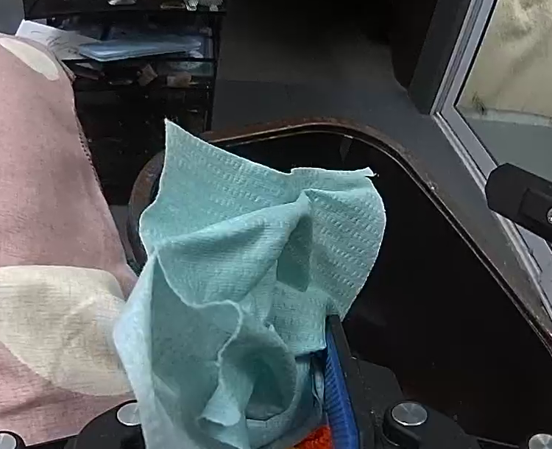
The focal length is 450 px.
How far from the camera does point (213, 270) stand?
0.375 feet

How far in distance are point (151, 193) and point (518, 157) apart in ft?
5.204

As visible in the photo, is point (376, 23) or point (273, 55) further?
point (376, 23)

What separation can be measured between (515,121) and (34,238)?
1925mm

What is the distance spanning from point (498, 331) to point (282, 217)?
23.4 cm

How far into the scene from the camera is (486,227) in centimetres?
127.3

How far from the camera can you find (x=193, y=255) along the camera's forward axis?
0.114 metres

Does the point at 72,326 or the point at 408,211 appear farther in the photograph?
the point at 408,211

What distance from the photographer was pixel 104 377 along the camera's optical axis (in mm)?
137

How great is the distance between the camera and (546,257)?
3.797 ft

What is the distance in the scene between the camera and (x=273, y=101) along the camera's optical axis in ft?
5.214

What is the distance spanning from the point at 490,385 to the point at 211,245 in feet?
0.889

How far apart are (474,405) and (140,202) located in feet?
0.926

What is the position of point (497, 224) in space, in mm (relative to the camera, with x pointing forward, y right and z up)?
(1286, 684, -1)

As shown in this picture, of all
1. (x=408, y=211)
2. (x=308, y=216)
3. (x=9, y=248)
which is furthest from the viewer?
(x=408, y=211)

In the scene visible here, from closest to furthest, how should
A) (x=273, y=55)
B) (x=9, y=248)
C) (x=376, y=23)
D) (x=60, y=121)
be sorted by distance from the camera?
(x=9, y=248)
(x=60, y=121)
(x=273, y=55)
(x=376, y=23)

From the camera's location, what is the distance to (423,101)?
1.670 meters

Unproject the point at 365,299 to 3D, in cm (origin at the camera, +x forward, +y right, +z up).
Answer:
(41.7, 8.4, -7.1)

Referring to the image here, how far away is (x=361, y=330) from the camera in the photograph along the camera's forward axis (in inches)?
17.18

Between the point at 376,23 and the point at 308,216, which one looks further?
the point at 376,23

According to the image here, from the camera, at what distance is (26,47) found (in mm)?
346

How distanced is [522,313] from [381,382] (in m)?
0.217

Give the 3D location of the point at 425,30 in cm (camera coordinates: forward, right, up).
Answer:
(174.6, 64.2, 83.1)
